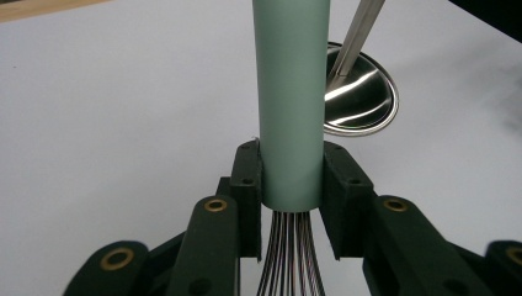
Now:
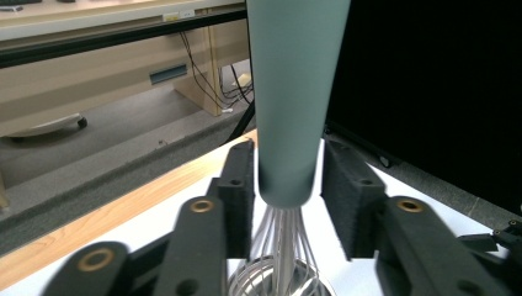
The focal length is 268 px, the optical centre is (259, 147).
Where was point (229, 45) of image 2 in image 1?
out of view
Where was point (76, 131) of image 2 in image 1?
out of view
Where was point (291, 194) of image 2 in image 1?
moved
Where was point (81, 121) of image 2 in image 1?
out of view
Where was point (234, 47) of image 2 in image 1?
out of view
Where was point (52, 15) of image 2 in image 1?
out of view
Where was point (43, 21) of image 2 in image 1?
out of view
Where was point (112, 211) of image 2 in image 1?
out of view
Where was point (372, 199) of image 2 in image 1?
on the gripper
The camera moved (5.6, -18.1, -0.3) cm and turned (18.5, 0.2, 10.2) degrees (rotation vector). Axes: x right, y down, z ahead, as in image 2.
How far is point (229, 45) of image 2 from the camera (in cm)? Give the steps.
Same point in image 1: out of view, so can't triangulate
Depth ~ 156.1 cm
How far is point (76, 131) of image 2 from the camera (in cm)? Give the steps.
Same point in image 1: out of view, so can't triangulate
Depth ~ 169.0 cm
